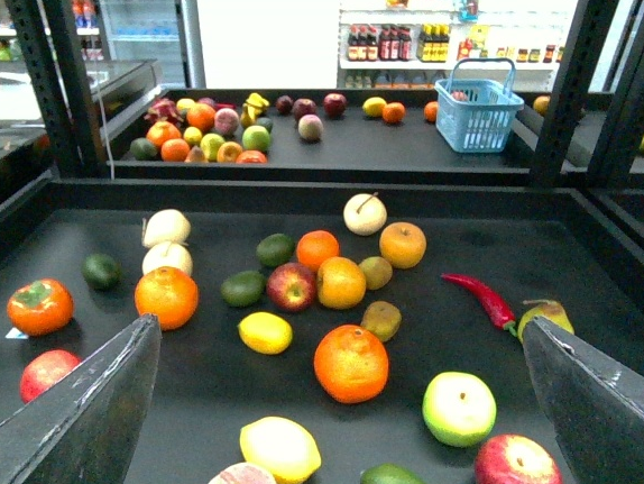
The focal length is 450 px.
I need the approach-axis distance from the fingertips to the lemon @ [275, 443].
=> 23.3 cm.
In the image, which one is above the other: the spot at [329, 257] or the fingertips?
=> In the image, the spot at [329, 257] is above the fingertips.
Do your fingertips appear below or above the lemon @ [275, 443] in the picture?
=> In the picture, the fingertips are above the lemon @ [275, 443].
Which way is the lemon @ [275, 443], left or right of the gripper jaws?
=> The lemon @ [275, 443]? left.
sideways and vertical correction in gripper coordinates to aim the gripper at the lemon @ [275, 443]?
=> The gripper should go 3.8 cm to the left and 37.8 cm down.
